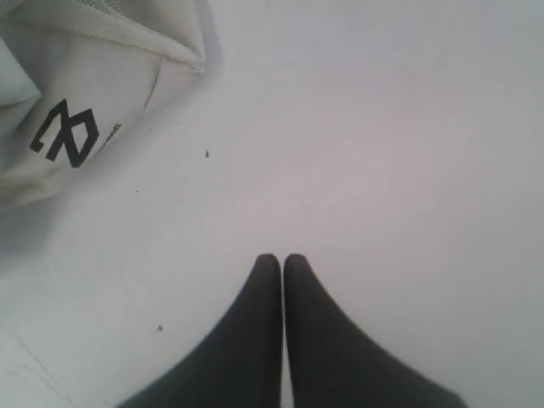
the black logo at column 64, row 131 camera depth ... 0.245 m
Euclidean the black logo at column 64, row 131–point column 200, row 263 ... 0.120 m
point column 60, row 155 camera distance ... 0.245 m
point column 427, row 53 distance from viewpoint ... 0.286 m
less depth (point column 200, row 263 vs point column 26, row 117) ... Point column 26, row 117
